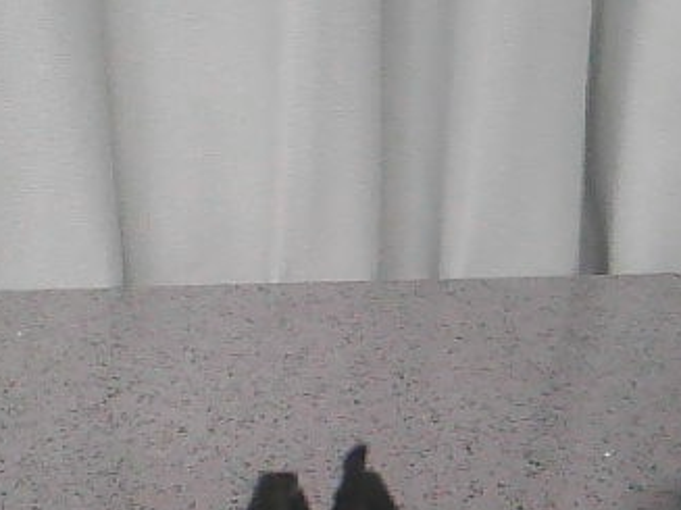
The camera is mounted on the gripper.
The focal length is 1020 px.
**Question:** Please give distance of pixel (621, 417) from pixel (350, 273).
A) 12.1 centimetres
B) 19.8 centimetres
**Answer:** B

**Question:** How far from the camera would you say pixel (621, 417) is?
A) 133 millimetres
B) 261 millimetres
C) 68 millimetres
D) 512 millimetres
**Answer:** D

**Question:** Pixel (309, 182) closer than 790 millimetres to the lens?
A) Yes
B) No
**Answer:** A

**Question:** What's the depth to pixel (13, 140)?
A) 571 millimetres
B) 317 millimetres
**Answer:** A

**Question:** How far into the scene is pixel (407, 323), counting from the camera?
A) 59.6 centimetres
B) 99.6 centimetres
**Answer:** A

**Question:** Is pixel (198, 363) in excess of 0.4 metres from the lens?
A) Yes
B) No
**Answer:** A

